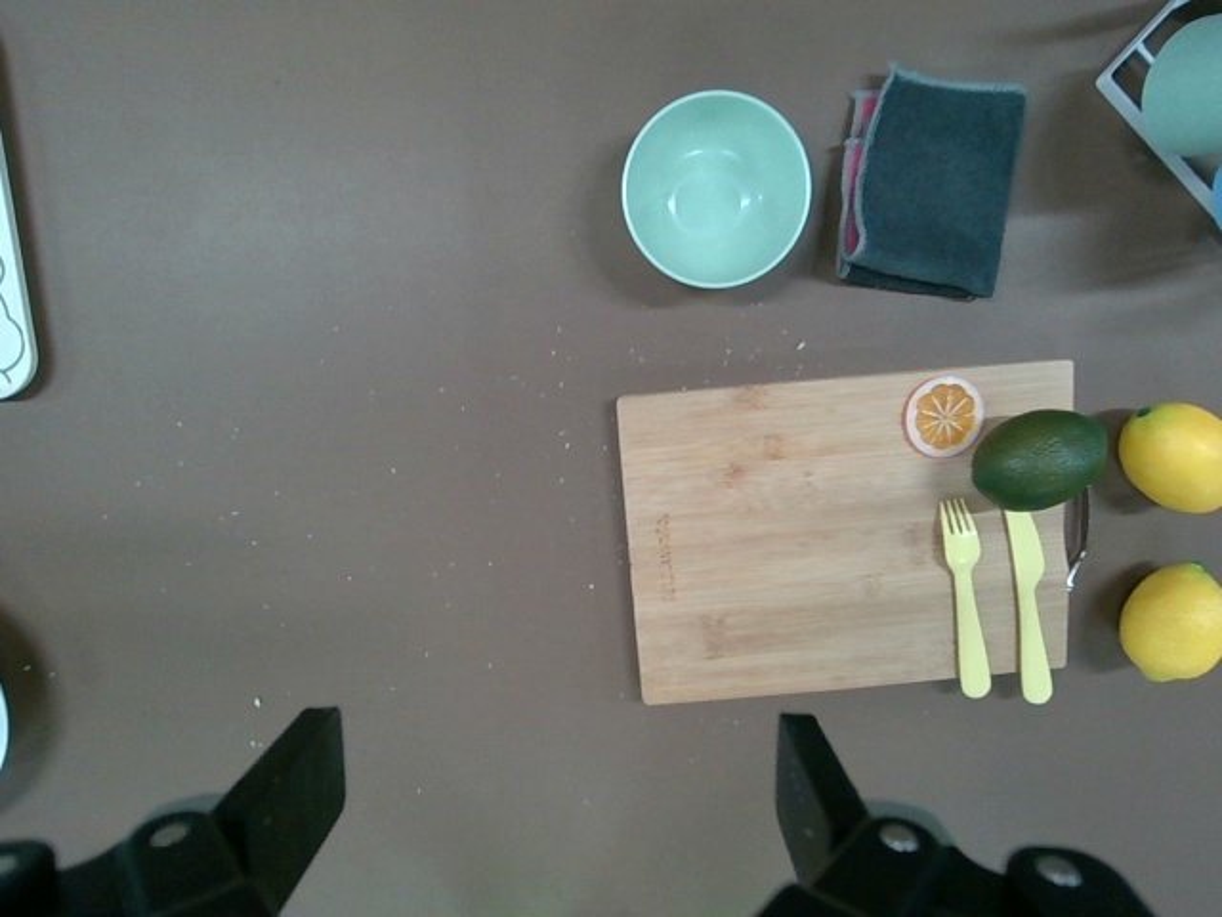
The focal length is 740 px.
The span of the blue bowl at (x=715, y=191) from edge to edge is 11.9 centimeters.
In this image, the depth of the blue bowl at (x=715, y=191) is roughly 50.3 centimeters.
